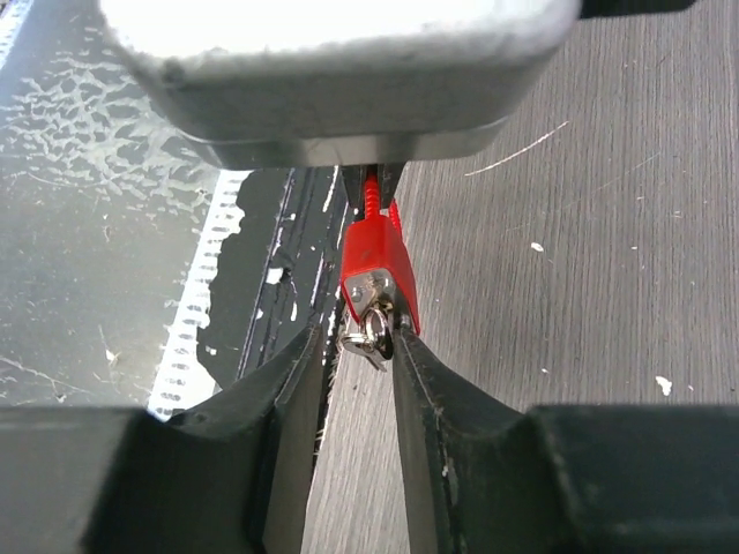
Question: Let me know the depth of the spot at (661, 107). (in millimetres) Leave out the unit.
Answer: 301

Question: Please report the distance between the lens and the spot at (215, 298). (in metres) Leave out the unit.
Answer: 0.341

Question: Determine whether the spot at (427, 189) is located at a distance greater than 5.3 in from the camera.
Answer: yes

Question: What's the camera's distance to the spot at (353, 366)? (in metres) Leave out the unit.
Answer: 0.300

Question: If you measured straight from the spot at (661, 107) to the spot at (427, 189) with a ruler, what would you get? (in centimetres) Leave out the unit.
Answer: 16.4

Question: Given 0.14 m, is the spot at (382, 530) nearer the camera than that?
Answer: no

